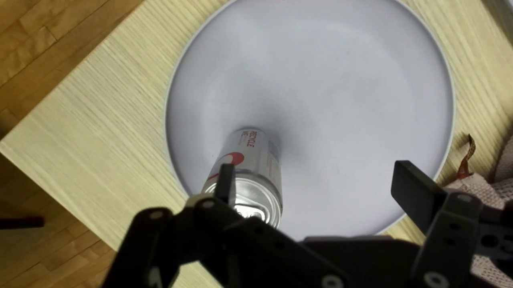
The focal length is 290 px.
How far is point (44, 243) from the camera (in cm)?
118.7
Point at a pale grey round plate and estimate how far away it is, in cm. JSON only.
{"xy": [340, 100], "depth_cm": 27.3}
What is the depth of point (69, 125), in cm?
28.3
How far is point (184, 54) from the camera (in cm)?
24.6
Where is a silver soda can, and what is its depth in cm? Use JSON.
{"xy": [256, 160], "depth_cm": 20.8}
